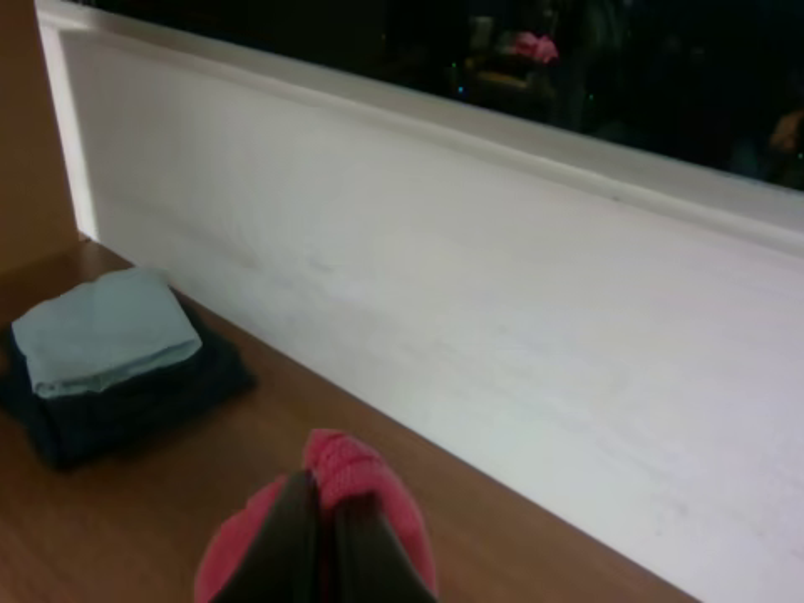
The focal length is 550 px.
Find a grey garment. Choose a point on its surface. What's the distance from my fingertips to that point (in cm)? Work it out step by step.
Where the fingertips would meet: at (322, 500), depth ≈ 9.5 cm
Grey garment: at (111, 332), depth ≈ 69.2 cm
Forward = object depth - fingertip depth = 69.2 - 9.5 = 59.7 cm
Right of the fingertips ≈ -27.0 cm
Down from the fingertips ≈ 0.6 cm
Distance = sqrt(forward^2 + right^2 + down^2) = sqrt(59.7^2 + (-27.0)^2 + 0.6^2) = 65.5 cm
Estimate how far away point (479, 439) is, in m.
0.64
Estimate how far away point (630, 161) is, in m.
0.44
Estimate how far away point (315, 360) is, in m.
0.76
